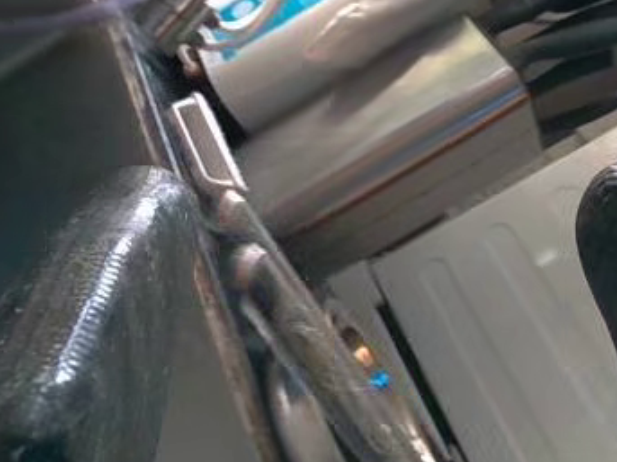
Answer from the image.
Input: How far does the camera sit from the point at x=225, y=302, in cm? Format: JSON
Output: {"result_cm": 42}
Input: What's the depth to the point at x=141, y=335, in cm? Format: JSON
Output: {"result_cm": 8}
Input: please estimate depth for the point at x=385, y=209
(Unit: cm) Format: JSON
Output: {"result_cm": 56}
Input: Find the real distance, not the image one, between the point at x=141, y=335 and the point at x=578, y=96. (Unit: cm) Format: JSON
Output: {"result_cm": 54}
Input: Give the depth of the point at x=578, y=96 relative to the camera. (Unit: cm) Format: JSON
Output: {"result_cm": 55}
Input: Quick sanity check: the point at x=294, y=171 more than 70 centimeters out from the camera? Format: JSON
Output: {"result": false}
